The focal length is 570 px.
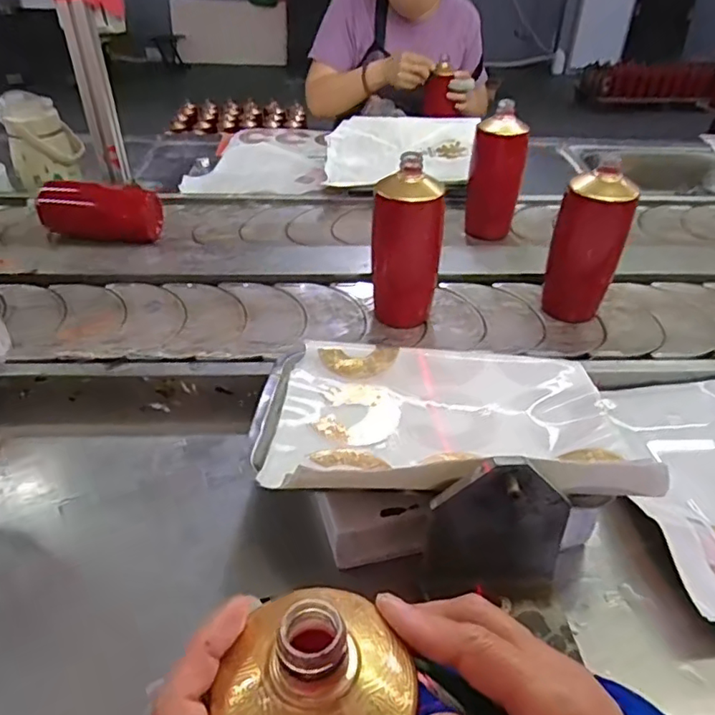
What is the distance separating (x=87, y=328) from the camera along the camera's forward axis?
2.293 ft

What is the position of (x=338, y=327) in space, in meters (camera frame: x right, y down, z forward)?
(-0.024, -0.037, 0.715)

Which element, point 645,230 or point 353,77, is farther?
point 353,77

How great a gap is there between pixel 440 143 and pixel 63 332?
850 millimetres

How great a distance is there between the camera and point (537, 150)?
1395 millimetres

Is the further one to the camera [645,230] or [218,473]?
[645,230]

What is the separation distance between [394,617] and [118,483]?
0.385 meters

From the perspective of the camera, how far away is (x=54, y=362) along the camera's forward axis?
0.615m

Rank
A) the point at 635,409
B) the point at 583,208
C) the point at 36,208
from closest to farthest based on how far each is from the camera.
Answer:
the point at 635,409, the point at 583,208, the point at 36,208

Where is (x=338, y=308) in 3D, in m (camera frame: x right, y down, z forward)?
(-0.025, -0.064, 0.748)

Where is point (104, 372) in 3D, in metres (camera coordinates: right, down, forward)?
(-0.268, 0.016, 0.603)

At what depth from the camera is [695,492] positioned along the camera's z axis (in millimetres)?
531

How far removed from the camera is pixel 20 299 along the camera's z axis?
2.383 ft

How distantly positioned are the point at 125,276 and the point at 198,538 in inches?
17.54

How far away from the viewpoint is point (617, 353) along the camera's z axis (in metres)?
0.675

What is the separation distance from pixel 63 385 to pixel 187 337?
142mm

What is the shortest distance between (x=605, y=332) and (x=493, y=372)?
9.72 inches

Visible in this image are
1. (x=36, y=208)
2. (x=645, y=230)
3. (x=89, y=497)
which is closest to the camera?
(x=89, y=497)

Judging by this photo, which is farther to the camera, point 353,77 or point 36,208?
point 353,77

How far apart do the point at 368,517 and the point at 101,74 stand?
91.5 cm

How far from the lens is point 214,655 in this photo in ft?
0.711

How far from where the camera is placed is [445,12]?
1419mm

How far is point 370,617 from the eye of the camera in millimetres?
238
